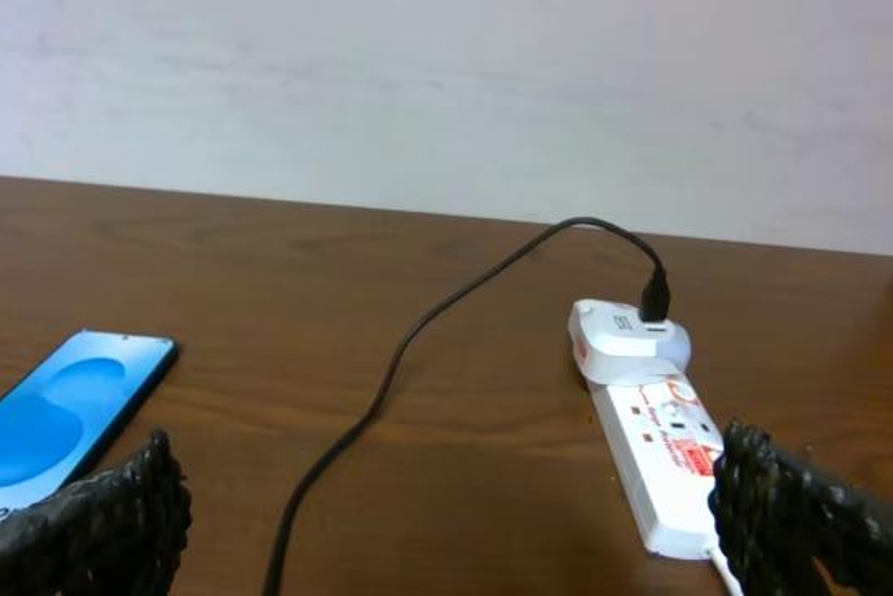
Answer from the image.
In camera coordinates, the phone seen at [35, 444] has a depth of 29.3 cm.
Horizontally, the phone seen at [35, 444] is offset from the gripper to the left.
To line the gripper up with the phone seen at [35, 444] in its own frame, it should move 22.4 cm to the left and 12.5 cm down.
